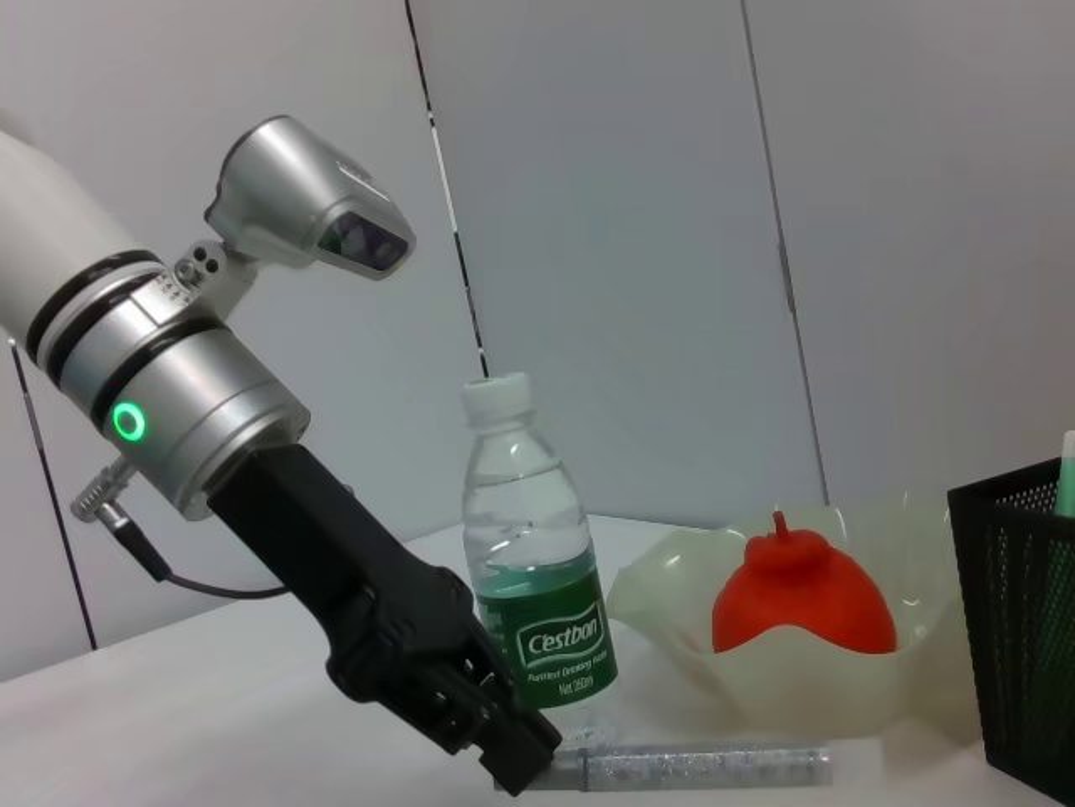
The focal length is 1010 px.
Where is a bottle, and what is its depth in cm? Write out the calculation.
Pixel: (536, 565)
Opposite edges: (495, 378), (559, 705)
Apparent size = √((559 − 495)² + (705 − 378)²) = 333 px
Real size ≈ 14.8 cm
Depth = focal length × real size / apparent size = 1010 × 14.8 / 333 = 44.9 cm
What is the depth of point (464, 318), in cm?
101.9
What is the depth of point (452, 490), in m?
1.016
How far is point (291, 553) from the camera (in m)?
0.377
